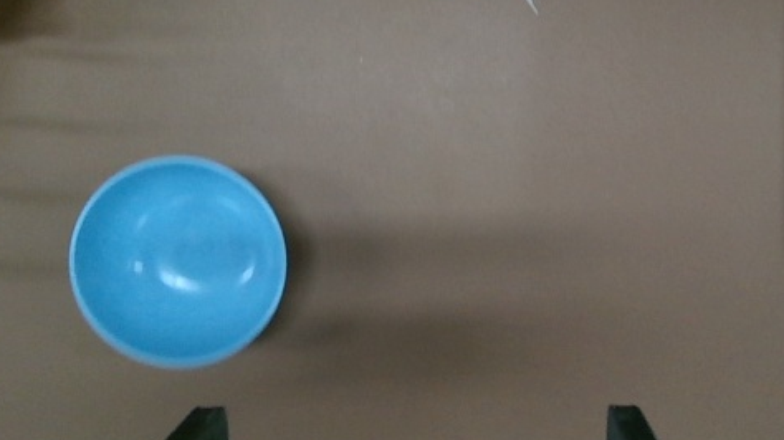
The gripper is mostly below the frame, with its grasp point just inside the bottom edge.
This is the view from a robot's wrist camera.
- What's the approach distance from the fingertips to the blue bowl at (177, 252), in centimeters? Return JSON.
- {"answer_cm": 28.0}
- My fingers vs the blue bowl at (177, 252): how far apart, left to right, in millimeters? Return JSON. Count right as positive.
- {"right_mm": -187}
